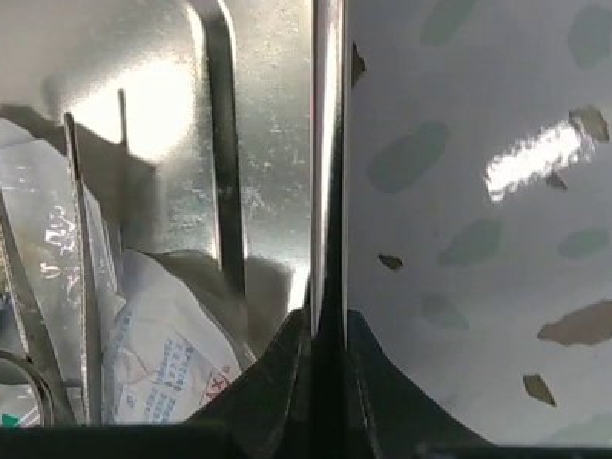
Question: More than 210 mm between the camera and point [594, 177]? Reply YES or NO.
Answer: NO

Question: In terms of distance from the camera, does point [106, 151] exceed point [52, 346]? Reply YES or NO.
Answer: NO

Question: In three-dimensional space, how far apart are point [178, 373] and point [223, 343], in mm?
Answer: 17 mm

Question: Is point [582, 57] farther from the camera than point [223, 343], or is it the other way around?
Answer: Point [223, 343]

Question: Judging from the image, how far is point [594, 177] from point [52, 346], in mm?
Answer: 146 mm

Question: Find which of point [178, 373] and point [491, 192] lies farther from the camera.
Answer: Point [178, 373]

Question: Can you measure point [582, 57] to point [491, 192], in mm?
Answer: 34 mm

